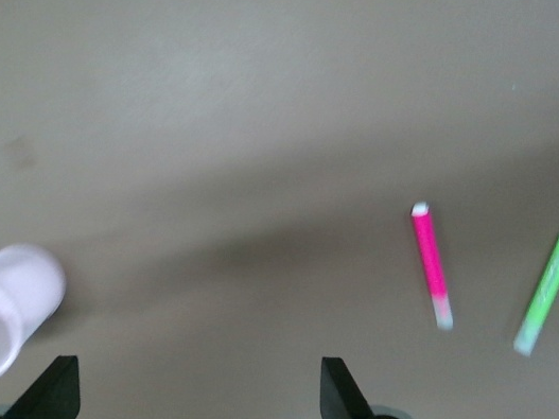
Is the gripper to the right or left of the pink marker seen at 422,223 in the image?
left
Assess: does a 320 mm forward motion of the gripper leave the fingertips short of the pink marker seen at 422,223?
no
